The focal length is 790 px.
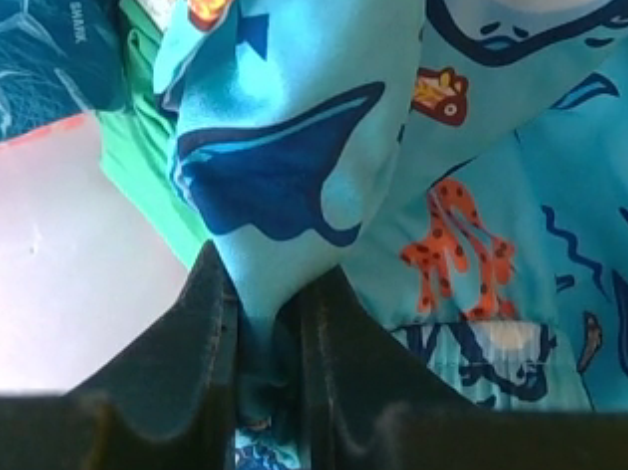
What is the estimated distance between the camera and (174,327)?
10.0 cm

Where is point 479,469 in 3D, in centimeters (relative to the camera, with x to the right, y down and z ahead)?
(0.7, 1.0, 3.4)

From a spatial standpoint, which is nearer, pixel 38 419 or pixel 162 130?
pixel 38 419

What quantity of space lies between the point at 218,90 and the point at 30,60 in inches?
15.77

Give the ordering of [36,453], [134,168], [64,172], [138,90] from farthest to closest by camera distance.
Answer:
[64,172] → [134,168] → [138,90] → [36,453]

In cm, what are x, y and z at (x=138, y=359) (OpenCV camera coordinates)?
(-2.0, 1.4, 9.0)

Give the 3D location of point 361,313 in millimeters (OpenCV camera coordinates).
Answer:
(6, 10, 107)

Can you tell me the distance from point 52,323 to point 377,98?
751 millimetres

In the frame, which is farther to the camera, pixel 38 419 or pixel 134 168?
pixel 134 168

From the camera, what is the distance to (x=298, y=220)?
110 mm

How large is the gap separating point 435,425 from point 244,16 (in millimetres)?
77

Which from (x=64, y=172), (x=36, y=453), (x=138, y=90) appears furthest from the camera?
(x=64, y=172)

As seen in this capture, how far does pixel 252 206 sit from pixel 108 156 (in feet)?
2.10

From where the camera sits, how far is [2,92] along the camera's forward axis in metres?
0.46

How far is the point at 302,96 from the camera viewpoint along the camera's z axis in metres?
0.10

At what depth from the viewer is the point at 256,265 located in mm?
108

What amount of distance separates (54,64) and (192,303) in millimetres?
408

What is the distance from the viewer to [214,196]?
0.345 feet

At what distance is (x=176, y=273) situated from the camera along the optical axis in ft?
2.81

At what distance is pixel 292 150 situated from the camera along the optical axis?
10.6 cm

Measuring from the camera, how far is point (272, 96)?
0.337 ft

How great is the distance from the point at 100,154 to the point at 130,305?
0.537ft
